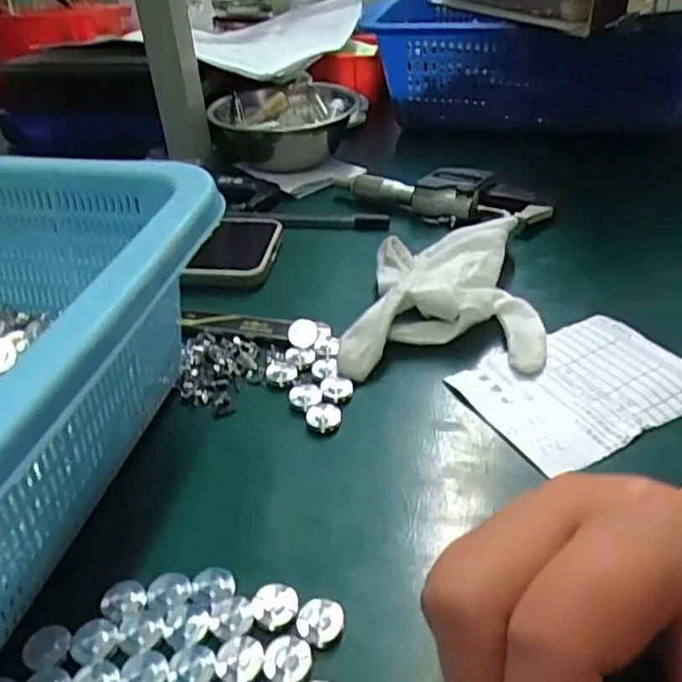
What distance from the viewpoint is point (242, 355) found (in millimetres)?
340

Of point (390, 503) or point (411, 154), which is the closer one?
point (390, 503)

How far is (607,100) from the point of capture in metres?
0.550

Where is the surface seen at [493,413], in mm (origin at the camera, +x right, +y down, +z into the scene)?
(70, 34, 296)

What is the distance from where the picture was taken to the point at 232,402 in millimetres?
313

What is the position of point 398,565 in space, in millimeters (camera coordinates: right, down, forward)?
(21, 83, 236)

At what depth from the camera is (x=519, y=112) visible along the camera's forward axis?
1.886 feet

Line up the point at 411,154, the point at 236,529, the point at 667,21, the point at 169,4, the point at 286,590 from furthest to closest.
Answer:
the point at 411,154 → the point at 169,4 → the point at 667,21 → the point at 236,529 → the point at 286,590

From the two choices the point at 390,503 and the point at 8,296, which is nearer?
the point at 390,503

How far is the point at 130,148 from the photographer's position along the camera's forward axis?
0.627 m

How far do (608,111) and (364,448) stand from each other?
0.438 m

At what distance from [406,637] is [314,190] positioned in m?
0.381

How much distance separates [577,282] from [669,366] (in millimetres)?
95

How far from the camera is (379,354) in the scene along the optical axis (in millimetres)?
323

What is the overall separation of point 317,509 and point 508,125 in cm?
45.4

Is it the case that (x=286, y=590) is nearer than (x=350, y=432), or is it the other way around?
(x=286, y=590)

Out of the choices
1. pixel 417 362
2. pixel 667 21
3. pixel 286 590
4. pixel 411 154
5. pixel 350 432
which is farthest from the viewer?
pixel 411 154

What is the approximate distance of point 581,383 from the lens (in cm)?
30.7

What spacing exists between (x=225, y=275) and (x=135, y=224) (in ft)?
0.328

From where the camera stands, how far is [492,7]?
1.862 ft

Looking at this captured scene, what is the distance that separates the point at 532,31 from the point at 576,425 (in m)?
0.368

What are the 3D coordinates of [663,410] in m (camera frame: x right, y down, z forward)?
(0.146, 0.032, 0.289)

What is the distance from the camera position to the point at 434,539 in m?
0.243
